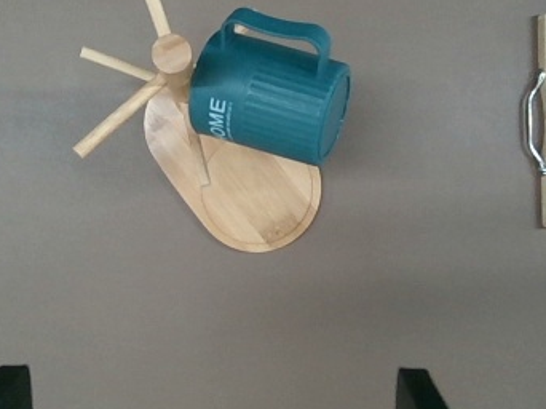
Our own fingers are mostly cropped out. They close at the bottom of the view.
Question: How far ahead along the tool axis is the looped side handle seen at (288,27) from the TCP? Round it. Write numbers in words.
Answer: Ten inches.

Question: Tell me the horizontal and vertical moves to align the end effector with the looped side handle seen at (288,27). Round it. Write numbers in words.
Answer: One inch to the right, then five inches up.

